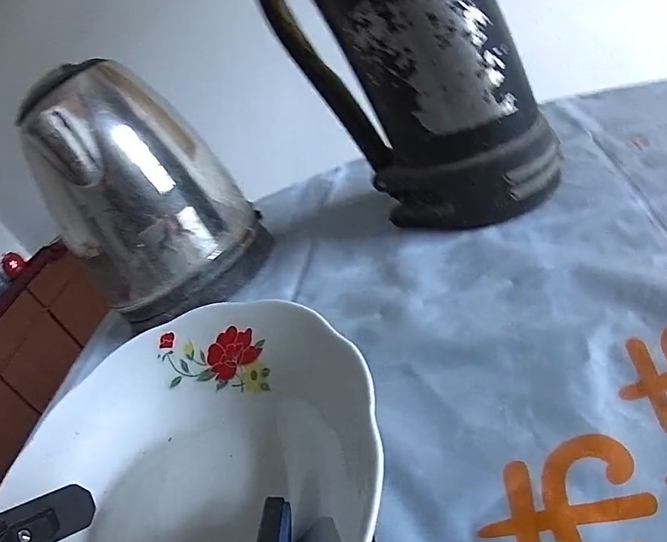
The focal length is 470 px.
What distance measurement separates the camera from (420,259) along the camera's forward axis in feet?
0.965

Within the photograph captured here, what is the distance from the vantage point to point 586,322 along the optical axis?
19.3 centimetres

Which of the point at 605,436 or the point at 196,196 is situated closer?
the point at 605,436

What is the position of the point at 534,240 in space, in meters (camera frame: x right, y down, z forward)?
(0.116, -0.023, 0.259)

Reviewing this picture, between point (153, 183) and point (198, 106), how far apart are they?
4.836 feet

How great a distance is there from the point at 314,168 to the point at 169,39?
74.2 cm

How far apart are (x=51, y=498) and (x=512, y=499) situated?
172mm

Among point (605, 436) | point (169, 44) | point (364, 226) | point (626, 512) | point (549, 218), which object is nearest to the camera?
point (626, 512)

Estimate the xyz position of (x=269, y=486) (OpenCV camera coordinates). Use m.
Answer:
(-0.019, 0.065, 0.132)

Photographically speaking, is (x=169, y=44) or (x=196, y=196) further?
(x=169, y=44)

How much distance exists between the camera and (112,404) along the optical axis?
0.181 metres

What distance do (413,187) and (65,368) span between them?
6.746 feet

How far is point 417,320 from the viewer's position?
24.7 centimetres

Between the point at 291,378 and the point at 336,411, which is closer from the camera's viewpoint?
the point at 336,411

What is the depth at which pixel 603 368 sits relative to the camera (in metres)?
0.168

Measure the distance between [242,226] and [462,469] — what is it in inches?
11.67

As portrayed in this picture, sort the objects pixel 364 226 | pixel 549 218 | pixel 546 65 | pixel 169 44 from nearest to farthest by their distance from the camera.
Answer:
pixel 549 218 → pixel 364 226 → pixel 546 65 → pixel 169 44

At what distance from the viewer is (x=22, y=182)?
6.540ft

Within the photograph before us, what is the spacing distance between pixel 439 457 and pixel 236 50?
1647 mm

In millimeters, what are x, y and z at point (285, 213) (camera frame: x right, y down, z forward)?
(-48, -61, 485)

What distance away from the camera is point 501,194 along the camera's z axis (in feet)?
0.926

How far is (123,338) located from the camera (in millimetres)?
431

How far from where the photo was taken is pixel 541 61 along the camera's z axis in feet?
4.400
